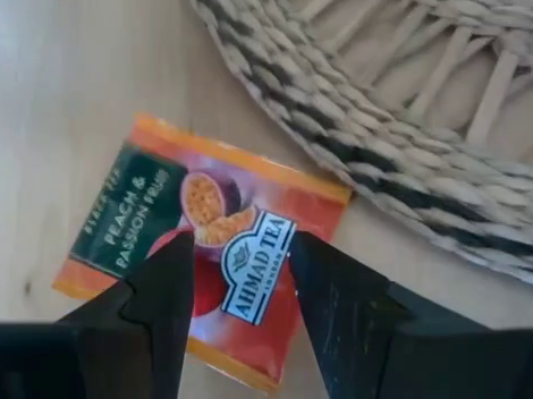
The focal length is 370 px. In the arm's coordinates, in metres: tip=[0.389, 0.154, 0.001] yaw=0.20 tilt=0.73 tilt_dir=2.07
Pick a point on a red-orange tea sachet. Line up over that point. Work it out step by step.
Red-orange tea sachet: pixel (202, 235)
Spot straight below the gripper: (256, 264)
Error right in the image ≈ -0.017 m
Error up in the image ≈ 0.011 m
Image right, in the arm's axes = (cos(yaw), sin(yaw)) = (cos(0.20), sin(0.20)) = (0.980, 0.199)
Image up, in the arm's axes = (-sin(yaw), cos(yaw)) = (-0.199, 0.980)
Move = error right × image right + error up × image up = -0.017 × (0.980, 0.199) + 0.011 × (-0.199, 0.980) = (-0.019, 0.007) m
New position = tip + move = (0.389, 0.154) + (-0.019, 0.007) = (0.370, 0.161) m
Distance to move = √((-0.019)² + 0.007²) = 0.02025 m
Lined up to begin with (within 0.02 m)? 0.02025 ≥ 0.02, so no
